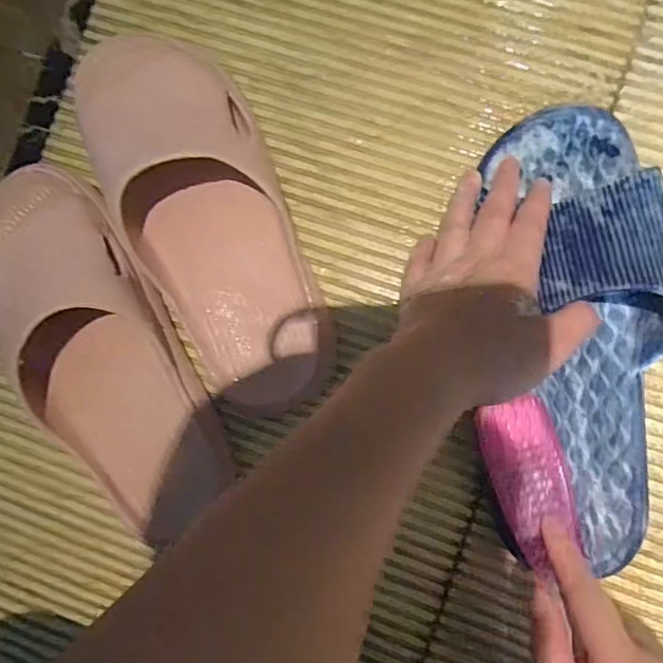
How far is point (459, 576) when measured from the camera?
0.37m

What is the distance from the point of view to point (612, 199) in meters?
0.33

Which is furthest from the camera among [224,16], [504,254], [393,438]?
[224,16]

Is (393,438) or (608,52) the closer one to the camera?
(393,438)

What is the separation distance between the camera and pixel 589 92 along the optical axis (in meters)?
0.38

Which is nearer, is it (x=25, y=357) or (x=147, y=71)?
(x=25, y=357)

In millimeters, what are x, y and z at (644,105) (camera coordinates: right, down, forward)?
(194, -140, 372)

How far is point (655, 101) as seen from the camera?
371 millimetres

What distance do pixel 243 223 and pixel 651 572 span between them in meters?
0.33

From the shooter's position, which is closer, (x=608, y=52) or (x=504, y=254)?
(x=504, y=254)

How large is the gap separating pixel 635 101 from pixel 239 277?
0.887ft

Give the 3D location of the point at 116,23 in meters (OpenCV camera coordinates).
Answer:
(-0.146, -0.209, 0.408)

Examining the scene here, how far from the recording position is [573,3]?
1.252 feet

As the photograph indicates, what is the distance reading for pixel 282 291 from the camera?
0.38 meters

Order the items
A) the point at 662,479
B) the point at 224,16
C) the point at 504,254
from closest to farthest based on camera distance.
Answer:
1. the point at 504,254
2. the point at 662,479
3. the point at 224,16

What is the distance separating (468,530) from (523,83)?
0.29 m

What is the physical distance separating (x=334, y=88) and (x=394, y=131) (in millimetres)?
49

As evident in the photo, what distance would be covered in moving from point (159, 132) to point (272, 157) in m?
0.07

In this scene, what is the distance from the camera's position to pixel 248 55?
39.6 cm

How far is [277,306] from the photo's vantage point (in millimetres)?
380

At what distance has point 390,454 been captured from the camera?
0.772ft

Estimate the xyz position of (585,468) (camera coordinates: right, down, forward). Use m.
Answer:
(0.150, 0.081, 0.355)

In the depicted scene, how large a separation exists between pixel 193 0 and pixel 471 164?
0.711 ft
